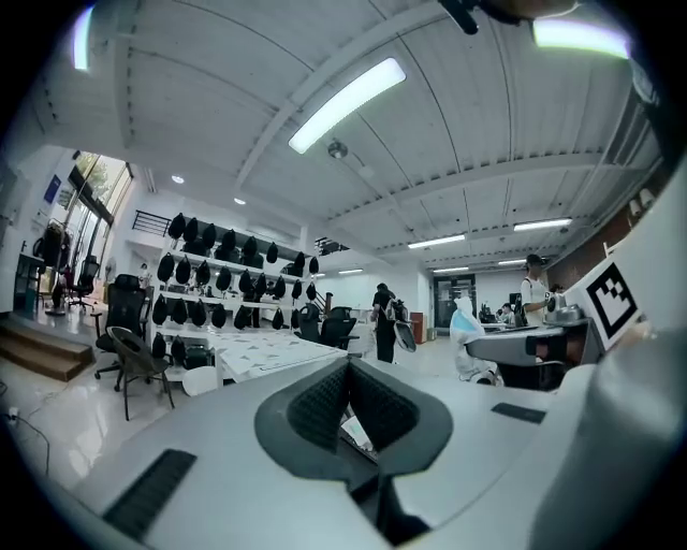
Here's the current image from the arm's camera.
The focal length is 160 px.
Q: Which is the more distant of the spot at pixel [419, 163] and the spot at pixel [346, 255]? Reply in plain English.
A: The spot at pixel [346, 255], I'd say.
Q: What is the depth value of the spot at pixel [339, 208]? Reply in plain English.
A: Its depth is about 3.01 metres.
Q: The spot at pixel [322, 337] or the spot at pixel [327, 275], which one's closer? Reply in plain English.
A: The spot at pixel [322, 337], I think.
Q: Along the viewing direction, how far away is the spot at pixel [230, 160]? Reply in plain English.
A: About 1.73 metres.
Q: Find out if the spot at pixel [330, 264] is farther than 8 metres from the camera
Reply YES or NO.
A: NO.
